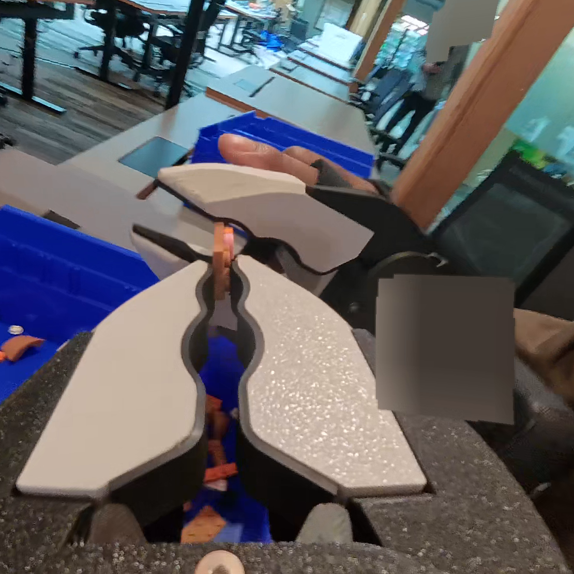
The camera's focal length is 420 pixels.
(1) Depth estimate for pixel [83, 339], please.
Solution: 3.4 in
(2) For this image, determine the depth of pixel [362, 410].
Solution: 3.1 in
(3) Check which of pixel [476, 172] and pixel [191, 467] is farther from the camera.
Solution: pixel [476, 172]
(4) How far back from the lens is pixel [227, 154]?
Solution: 7.1 in
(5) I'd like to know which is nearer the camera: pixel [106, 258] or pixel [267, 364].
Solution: pixel [267, 364]
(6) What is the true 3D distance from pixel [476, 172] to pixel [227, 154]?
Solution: 178.8 in
